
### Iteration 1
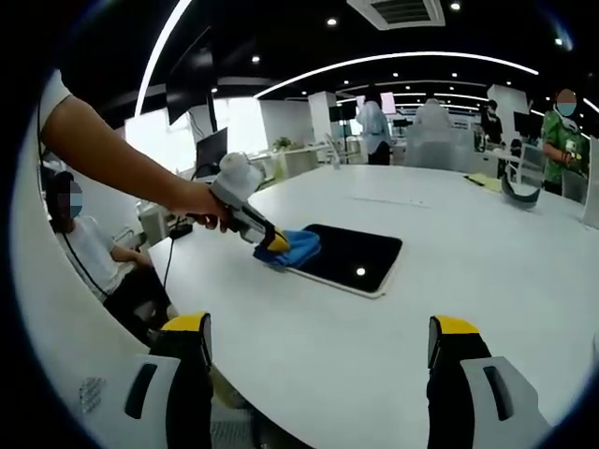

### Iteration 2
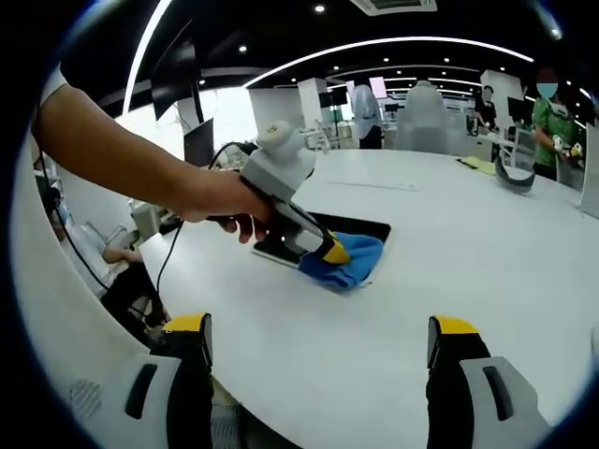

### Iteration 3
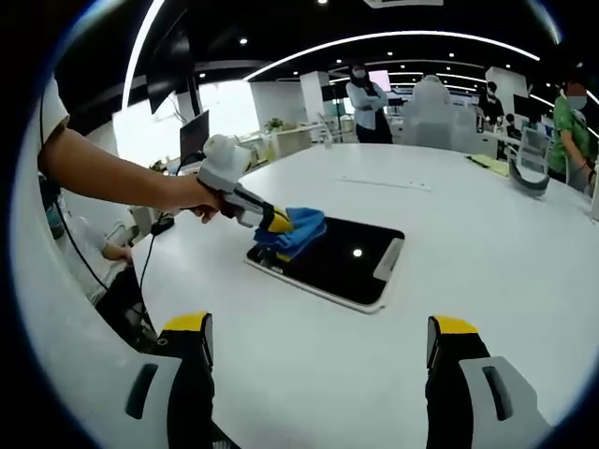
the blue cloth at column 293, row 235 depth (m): 0.32
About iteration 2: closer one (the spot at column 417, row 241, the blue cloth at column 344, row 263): blue cloth at column 344, row 263
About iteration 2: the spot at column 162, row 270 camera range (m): 0.35
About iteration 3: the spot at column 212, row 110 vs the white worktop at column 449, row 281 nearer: white worktop at column 449, row 281
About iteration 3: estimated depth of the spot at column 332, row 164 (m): 0.74
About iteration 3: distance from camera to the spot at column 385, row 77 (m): 2.05
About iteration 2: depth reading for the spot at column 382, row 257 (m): 0.29
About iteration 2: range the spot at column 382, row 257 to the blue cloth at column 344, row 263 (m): 0.07
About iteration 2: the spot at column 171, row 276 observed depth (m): 0.34
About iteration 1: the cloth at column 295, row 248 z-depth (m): 0.37
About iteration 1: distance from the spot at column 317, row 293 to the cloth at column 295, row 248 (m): 0.11
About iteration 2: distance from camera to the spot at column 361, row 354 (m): 0.17
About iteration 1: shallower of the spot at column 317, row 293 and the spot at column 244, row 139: spot at column 317, row 293
